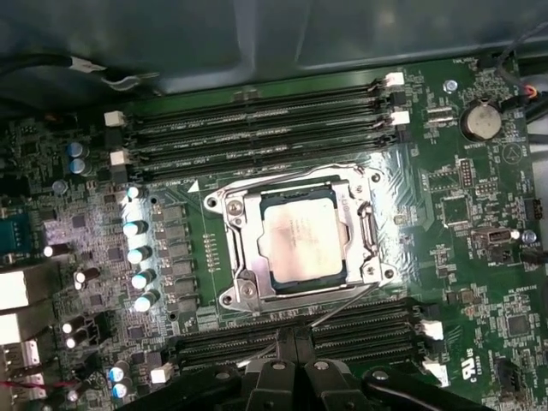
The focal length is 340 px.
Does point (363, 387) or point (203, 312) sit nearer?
point (363, 387)

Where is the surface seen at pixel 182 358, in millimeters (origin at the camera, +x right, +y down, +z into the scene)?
(-50, 83, 188)

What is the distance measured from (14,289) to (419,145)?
224 millimetres

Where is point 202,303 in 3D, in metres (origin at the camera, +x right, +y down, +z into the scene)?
(-0.039, 0.053, 0.192)

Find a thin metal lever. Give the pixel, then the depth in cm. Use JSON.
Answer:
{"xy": [346, 306], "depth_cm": 19.5}

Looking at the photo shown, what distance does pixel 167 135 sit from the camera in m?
0.187

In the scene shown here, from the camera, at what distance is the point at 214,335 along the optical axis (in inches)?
7.48

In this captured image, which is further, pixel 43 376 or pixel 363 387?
pixel 43 376

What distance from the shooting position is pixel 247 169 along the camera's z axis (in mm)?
191

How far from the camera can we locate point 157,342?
19.1 centimetres

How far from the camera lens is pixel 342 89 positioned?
191 mm

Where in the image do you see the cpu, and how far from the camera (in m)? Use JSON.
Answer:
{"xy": [300, 235], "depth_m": 0.186}

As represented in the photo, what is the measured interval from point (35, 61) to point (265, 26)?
9.0cm

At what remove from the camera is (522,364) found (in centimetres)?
20.3

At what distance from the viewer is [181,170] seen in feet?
0.616

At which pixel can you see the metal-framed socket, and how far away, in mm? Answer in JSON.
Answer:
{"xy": [235, 258], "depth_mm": 189}

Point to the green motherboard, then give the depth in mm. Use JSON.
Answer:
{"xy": [479, 223], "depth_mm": 200}

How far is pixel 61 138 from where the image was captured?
0.613 feet

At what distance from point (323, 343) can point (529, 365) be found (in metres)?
0.128

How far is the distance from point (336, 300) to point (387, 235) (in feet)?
0.157
